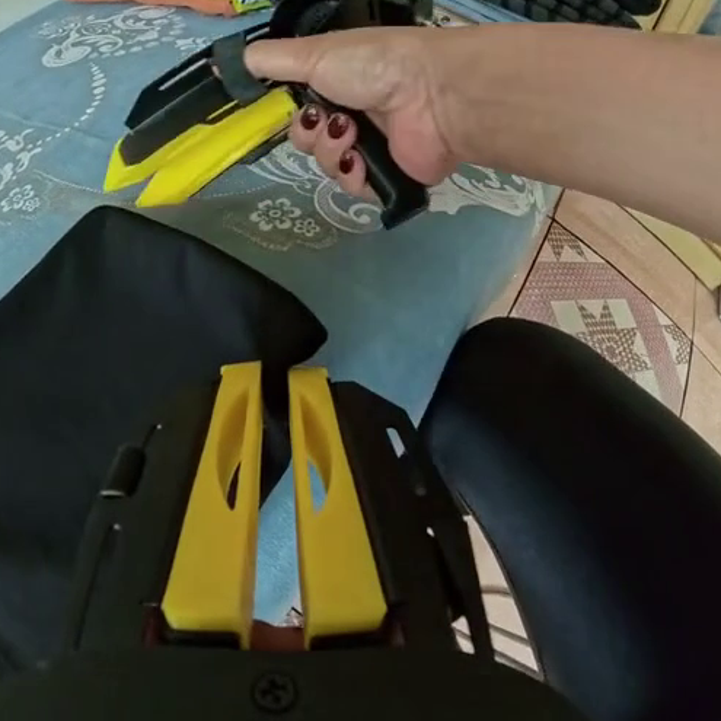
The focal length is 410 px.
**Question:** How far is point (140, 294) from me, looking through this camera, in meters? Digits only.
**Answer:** 0.303

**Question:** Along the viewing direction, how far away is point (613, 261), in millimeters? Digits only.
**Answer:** 1495

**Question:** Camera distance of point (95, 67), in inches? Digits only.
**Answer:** 19.1

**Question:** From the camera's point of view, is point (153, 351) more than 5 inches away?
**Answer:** Yes

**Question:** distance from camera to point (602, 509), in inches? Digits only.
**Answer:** 9.6

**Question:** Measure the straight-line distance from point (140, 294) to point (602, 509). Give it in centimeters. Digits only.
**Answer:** 38.3

